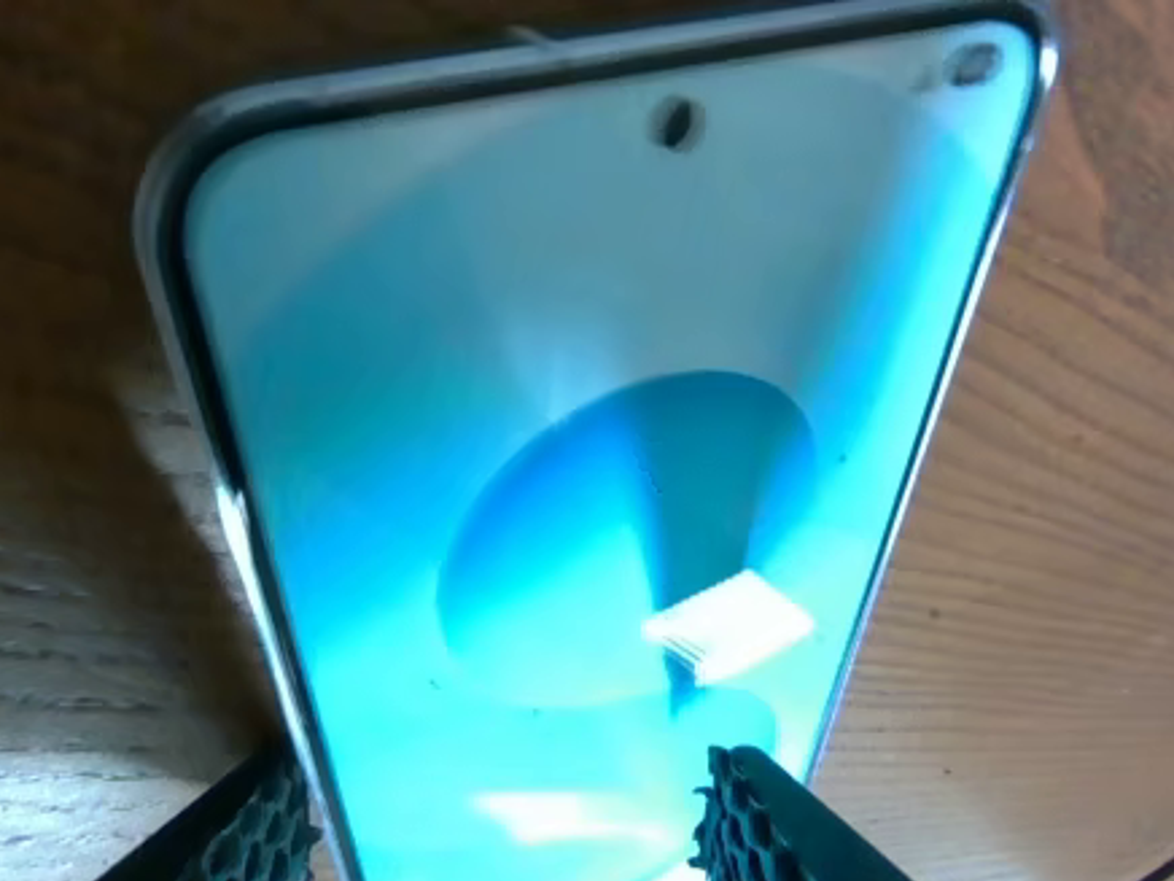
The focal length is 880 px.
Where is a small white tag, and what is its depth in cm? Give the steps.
Position in the image: (739, 621)
Edge pixels: (672, 656), (788, 598)
Size in pixels = √((788 − 672)² + (656 − 598)²) = 130 px
Physical size ≈ 1.6 cm
Distance = focal length × physical size / size in pixels = 880 × 1.6 / 130 = 10.8 cm
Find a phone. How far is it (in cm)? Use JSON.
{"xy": [564, 273], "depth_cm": 6.6}
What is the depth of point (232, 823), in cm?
7.4
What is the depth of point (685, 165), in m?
0.064
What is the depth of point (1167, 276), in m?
0.111
